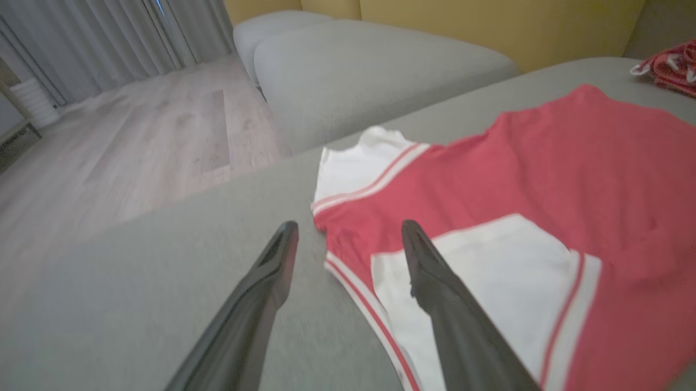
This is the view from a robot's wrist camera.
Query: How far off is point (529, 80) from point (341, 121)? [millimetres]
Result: 334 millimeters.
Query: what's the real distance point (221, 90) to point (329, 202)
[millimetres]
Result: 2123 millimeters.
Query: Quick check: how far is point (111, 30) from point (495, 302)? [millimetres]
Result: 3799 millimeters.
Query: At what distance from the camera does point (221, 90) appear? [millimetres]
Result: 1957 millimeters.
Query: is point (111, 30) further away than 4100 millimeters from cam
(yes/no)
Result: No.
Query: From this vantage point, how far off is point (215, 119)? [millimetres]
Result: 1546 millimeters.
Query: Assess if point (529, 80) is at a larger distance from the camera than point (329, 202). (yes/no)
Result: Yes.
